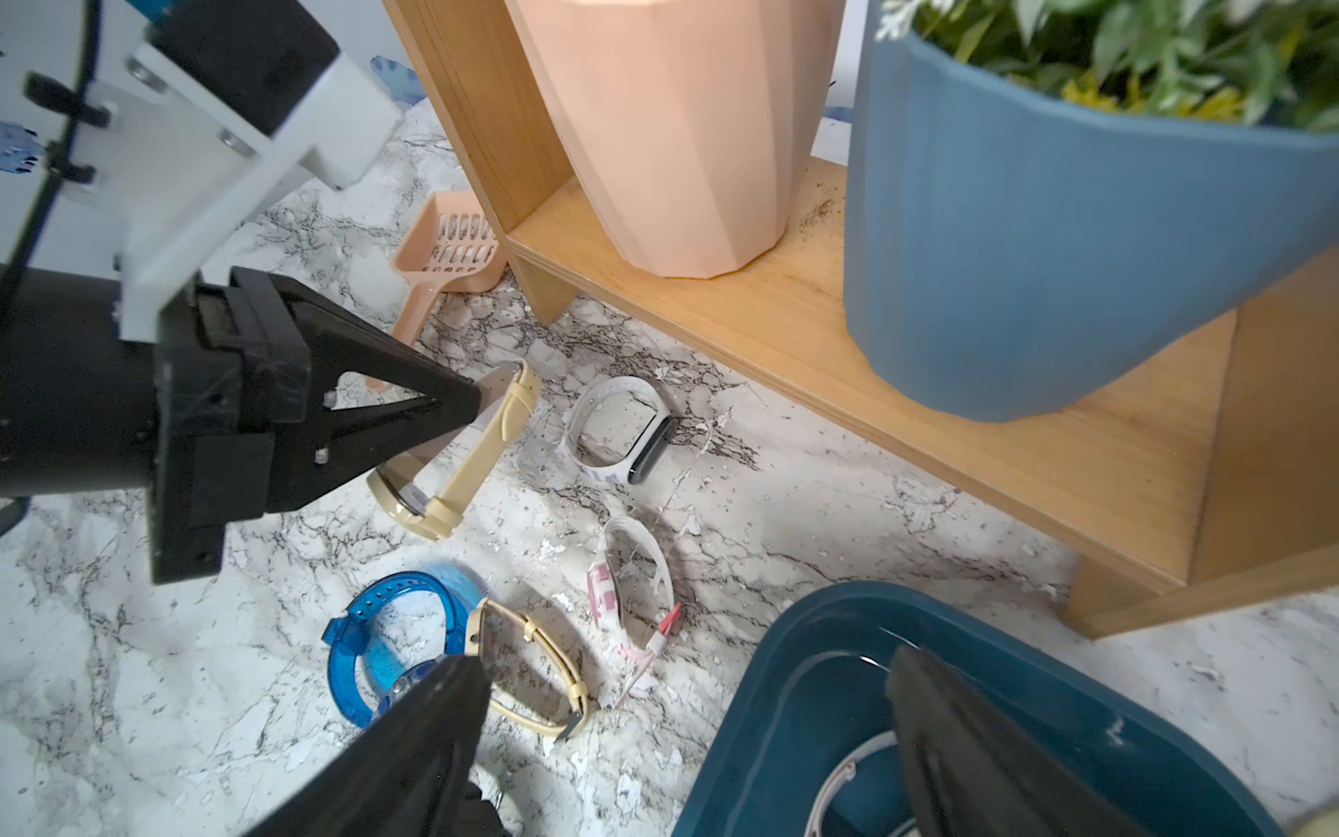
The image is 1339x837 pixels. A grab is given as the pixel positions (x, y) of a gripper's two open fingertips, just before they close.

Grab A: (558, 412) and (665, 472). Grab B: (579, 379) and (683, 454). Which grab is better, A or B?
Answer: A

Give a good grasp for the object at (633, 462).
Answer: [[563, 409], [667, 464]]

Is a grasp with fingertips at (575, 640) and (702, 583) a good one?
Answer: Yes

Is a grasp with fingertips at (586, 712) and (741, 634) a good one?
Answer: No

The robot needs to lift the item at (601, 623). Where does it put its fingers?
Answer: [[577, 615], [690, 569]]

